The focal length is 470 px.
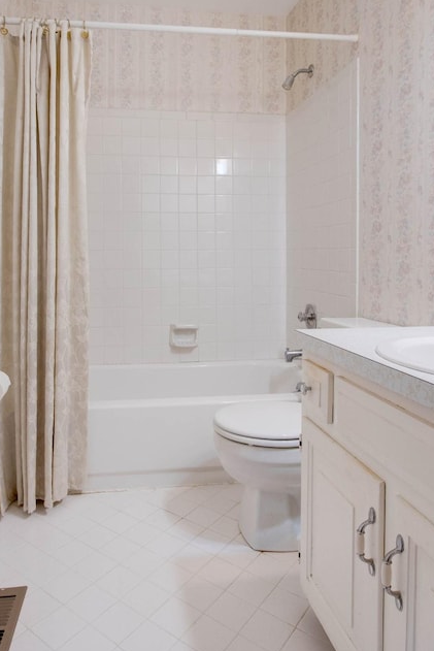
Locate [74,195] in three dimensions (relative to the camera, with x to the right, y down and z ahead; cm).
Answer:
(-59, -54, 185)

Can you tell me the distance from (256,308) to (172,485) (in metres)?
1.15

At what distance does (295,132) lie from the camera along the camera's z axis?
2.62m

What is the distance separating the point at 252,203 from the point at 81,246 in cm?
125

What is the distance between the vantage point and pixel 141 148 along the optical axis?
2.56 metres

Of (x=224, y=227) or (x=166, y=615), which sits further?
(x=224, y=227)

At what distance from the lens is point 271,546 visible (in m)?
1.73

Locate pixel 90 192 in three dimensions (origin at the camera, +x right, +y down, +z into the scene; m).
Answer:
(-0.72, -0.76, 2.54)

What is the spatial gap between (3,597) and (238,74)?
268cm

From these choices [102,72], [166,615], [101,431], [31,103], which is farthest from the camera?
[102,72]

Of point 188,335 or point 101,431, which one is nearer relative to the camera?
point 101,431

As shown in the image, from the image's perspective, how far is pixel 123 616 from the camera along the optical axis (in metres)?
1.41

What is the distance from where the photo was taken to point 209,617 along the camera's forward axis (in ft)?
4.65

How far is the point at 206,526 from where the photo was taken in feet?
6.10

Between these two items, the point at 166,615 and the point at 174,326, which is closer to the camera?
the point at 166,615

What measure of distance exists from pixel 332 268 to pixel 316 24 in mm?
1247

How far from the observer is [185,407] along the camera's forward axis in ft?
6.85

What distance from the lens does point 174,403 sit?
2091mm

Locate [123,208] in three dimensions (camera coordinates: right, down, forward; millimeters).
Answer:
(-540, -673, 2592)

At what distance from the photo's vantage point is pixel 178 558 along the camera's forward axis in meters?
1.67

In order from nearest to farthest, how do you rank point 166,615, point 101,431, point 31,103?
1. point 166,615
2. point 31,103
3. point 101,431

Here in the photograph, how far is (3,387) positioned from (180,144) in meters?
1.76

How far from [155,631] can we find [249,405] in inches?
31.5
